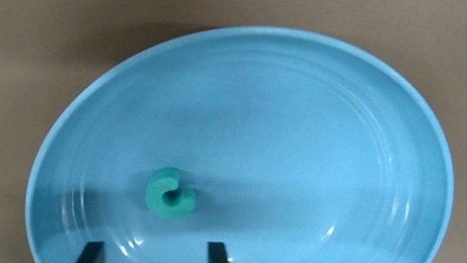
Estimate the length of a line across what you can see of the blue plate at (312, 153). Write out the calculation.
True size: about 18.6 cm
Opposite edges: (26, 214), (449, 155)
Size in the image = sqrt((449 - 26)^2 + (214 - 155)^2) = 427 px
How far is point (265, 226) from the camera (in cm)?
20.4
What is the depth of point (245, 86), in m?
0.17
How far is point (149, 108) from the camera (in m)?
0.17
